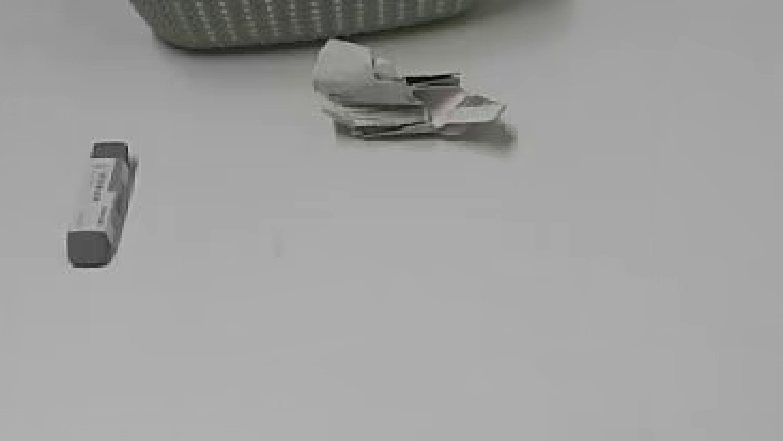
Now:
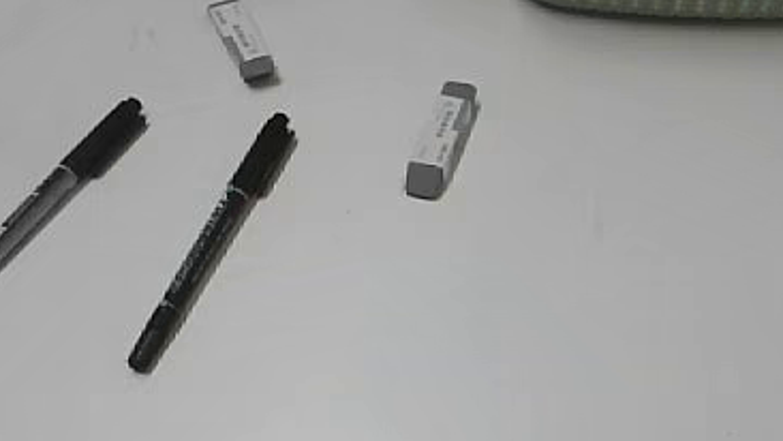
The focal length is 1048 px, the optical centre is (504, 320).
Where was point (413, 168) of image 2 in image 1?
[74, 237]
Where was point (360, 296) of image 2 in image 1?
[39, 382]
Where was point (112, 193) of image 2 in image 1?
out of view
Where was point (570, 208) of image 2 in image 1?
[246, 245]
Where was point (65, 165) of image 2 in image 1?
out of view
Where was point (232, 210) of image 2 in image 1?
out of view
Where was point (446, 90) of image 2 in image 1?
[95, 154]
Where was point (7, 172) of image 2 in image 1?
out of view
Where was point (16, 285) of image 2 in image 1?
out of view
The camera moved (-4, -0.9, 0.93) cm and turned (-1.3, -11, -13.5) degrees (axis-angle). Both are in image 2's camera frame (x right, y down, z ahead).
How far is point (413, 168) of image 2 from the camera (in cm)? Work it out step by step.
Match in image 1: (74, 237)
Lens distortion: small
With the camera's turn undone = (74, 237) rotated by (1.3, 11, 13.5) degrees = (323, 148)
Shift in x = 323 − 413 = -90 px
Pixels from centre = 323 − 504 = -181 px
Depth = (focal length × move right − pixels from centre × move ahead) ÷ shift = (1048 × (-4) − (-181) × 0.93) ÷ (-90) = (-4192 − (-168.33)) ÷ (-90) = -4023.67 ÷ (-90) = 44.7 cm
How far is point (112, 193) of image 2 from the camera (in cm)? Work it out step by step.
Match in image 1: out of view, so can't triangulate
Depth by eye ≈ 45.5 cm
